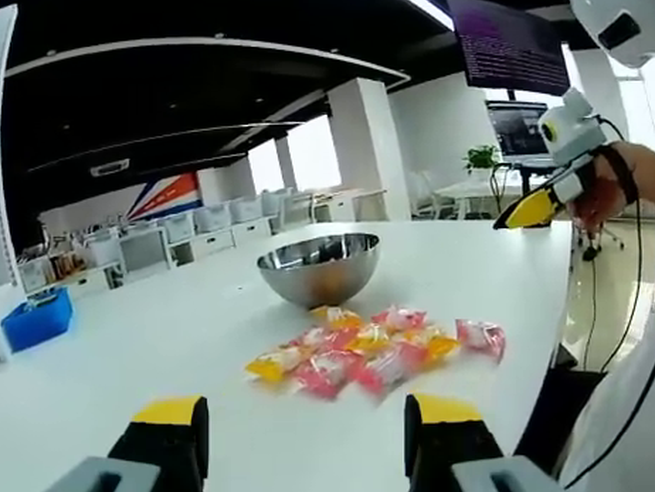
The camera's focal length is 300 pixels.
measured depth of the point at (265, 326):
17.3 inches
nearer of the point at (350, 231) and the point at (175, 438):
The point at (175, 438)
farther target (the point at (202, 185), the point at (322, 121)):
The point at (202, 185)
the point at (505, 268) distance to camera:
18.4 inches
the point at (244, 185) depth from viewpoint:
235.4 inches
